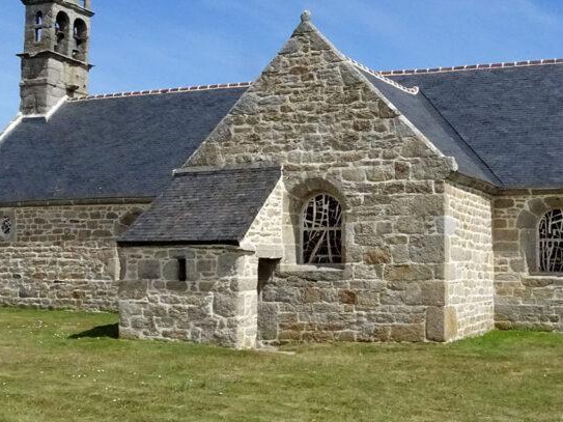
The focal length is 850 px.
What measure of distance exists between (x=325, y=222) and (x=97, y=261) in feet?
27.5

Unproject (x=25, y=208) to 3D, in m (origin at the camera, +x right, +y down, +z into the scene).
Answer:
(-7.29, -0.08, 25.08)

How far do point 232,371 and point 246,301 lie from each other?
2972 millimetres

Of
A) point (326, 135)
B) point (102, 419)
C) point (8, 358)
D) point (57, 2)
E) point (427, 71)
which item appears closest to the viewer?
point (102, 419)

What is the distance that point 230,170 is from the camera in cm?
1874

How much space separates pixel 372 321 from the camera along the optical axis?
17.0 metres

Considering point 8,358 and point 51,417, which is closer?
point 51,417

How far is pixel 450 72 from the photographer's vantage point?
22843 millimetres

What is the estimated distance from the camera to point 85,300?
78.5ft

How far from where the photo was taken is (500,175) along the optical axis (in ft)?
62.7

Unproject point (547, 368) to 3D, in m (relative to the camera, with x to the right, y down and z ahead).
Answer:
(4.39, 2.60, 13.80)

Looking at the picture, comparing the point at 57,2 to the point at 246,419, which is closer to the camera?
the point at 246,419

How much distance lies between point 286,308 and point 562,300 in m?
6.06

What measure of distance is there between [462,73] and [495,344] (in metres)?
8.93

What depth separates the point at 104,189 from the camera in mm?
23919

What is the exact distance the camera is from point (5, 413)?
10392 mm

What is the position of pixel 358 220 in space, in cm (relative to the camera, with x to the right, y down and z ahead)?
(158, 19, 1736)

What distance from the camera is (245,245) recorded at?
1641cm

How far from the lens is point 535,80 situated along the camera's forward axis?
21657mm

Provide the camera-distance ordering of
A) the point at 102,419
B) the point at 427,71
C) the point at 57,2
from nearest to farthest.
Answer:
the point at 102,419 → the point at 427,71 → the point at 57,2

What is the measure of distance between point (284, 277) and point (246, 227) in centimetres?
200

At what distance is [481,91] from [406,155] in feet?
19.8

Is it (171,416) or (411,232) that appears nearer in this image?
(171,416)
